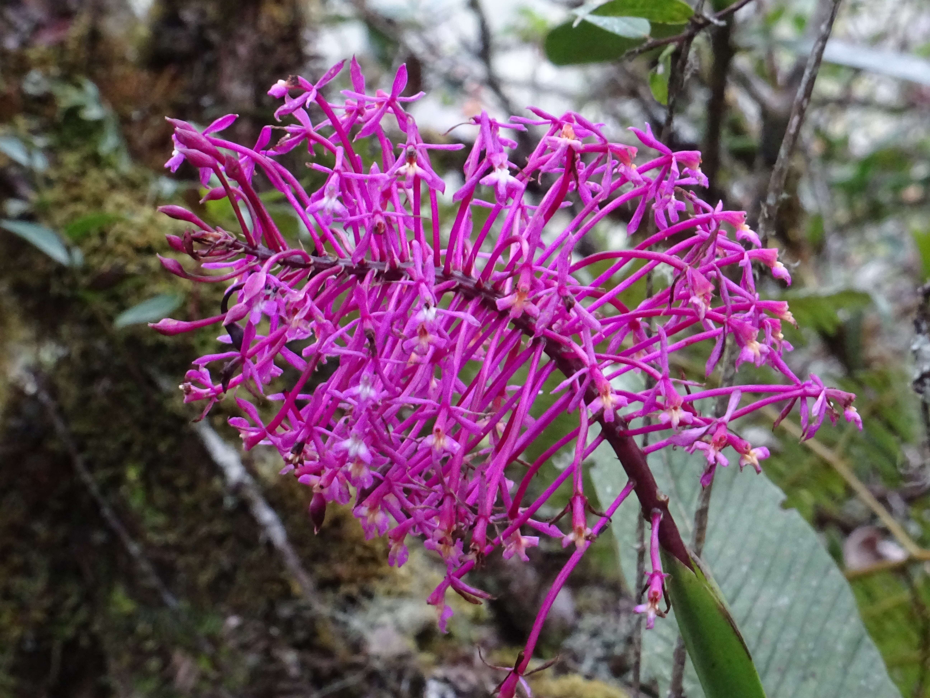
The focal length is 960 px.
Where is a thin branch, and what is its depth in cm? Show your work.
Position in the image: (100, 497)
Edges: (33, 374), (174, 611)
Size in pixels = sqrt((174 - 33)^2 + (611 - 374)^2) = 276 px
Real size ≈ 11.0 cm
Distance from the camera = focal length * real size / size in pixels = 960 * 11.0 / 276 = 38.3 cm
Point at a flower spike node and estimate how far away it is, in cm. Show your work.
Position in the image: (476, 322)
Edges: (169, 244), (855, 423)
Size in pixels = sqrt((855 - 169)^2 + (423 - 244)^2) = 709 px
Real size ≈ 15.2 cm
Distance from the camera = focal length * real size / size in pixels = 960 * 15.2 / 709 = 20.6 cm
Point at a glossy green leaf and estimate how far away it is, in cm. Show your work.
Position in the image: (594, 42)
Edges: (544, 47), (680, 31)
Size in pixels = sqrt((680 - 544)^2 + (47 - 31)^2) = 137 px
Real size ≈ 3.8 cm
Distance from the camera = focal length * real size / size in pixels = 960 * 3.8 / 137 = 26.6 cm
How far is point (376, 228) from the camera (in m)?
0.20
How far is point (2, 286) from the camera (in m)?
0.41
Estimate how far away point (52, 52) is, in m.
0.46
